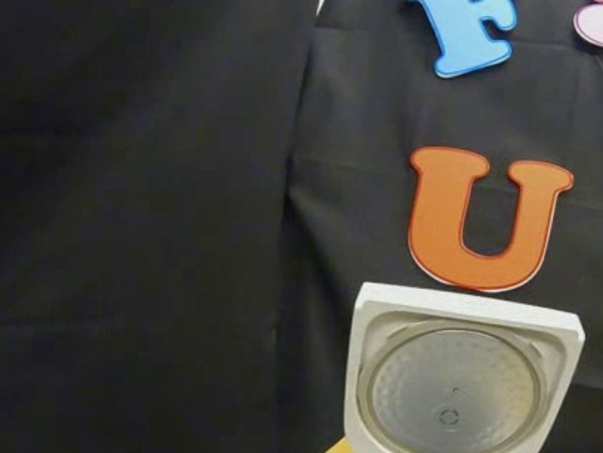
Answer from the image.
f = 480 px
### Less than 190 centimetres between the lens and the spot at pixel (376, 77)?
yes

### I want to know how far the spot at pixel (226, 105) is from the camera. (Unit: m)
0.820 metres

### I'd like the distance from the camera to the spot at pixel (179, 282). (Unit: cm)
77.1 centimetres

